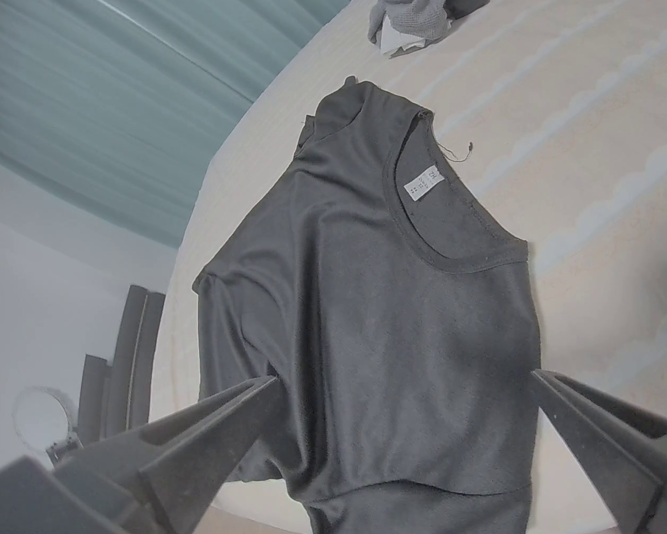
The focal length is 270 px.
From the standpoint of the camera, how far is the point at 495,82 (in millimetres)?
185

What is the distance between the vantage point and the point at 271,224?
0.41 meters

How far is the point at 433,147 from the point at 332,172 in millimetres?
135

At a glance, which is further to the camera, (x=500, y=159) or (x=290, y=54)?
(x=290, y=54)

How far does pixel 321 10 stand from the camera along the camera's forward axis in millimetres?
1046

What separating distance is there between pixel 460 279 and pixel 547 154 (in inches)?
4.23

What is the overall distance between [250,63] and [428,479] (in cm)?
174.7

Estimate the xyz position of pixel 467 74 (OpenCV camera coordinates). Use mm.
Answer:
(128, -196, 214)

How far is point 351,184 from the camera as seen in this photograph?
0.923 ft

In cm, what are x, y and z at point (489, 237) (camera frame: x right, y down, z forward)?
(9.9, -1.8, 15.4)

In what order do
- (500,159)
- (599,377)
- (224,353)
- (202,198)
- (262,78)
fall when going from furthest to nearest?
(262,78), (202,198), (224,353), (500,159), (599,377)

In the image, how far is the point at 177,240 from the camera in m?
2.45

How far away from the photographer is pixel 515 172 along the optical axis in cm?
15.5

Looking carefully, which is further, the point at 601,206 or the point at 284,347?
the point at 284,347

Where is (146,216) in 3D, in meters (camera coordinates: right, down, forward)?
(-1.620, -0.391, 2.154)

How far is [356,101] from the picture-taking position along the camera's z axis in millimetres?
330

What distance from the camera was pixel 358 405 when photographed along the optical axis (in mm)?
192

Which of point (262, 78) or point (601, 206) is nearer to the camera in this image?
point (601, 206)

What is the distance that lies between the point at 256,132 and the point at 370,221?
0.73m

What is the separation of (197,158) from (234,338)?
177.4 cm

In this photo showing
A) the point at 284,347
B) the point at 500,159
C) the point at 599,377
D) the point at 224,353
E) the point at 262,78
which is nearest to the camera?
the point at 599,377

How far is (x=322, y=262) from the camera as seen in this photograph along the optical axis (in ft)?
0.93

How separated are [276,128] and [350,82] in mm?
301
